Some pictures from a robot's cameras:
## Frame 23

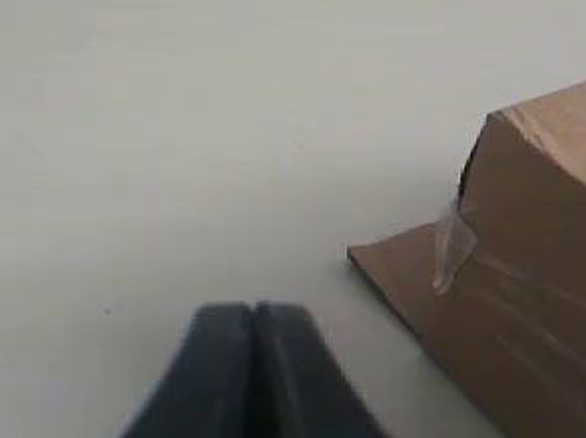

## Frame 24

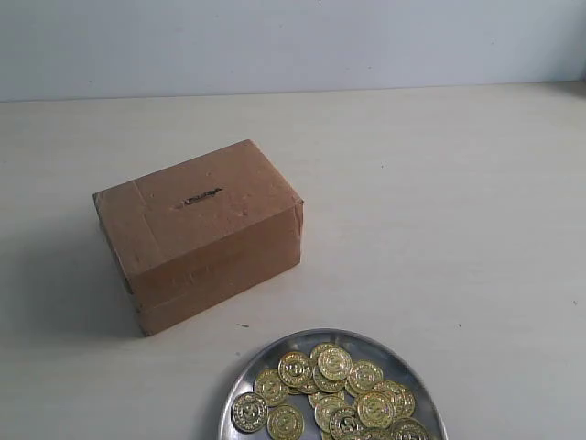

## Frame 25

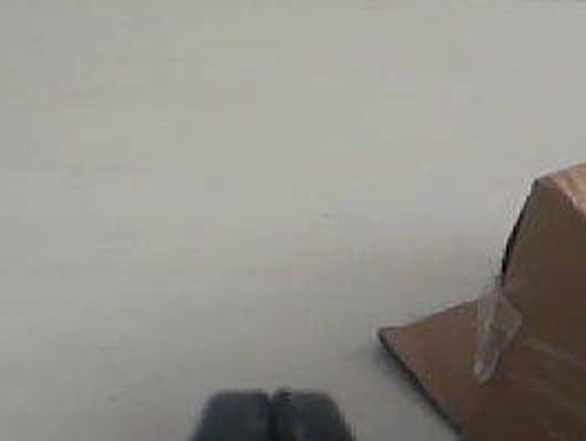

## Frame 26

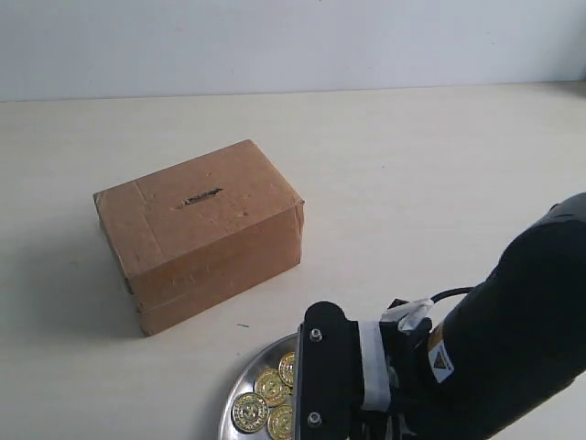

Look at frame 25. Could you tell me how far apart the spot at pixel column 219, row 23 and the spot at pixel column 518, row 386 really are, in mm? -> Approx. 353 millimetres
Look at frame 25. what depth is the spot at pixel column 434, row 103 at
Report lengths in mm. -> Approx. 568 millimetres
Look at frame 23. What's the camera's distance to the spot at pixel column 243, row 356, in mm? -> Approx. 102 millimetres
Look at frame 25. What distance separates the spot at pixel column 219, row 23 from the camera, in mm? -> Approx. 628 millimetres
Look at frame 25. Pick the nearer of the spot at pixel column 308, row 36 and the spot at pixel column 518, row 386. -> The spot at pixel column 518, row 386
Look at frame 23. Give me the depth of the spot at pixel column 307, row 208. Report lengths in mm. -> Approx. 437 millimetres
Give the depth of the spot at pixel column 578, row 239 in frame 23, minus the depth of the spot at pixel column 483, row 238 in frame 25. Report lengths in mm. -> -177 millimetres
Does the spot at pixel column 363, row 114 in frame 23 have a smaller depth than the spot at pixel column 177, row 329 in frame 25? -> Nope
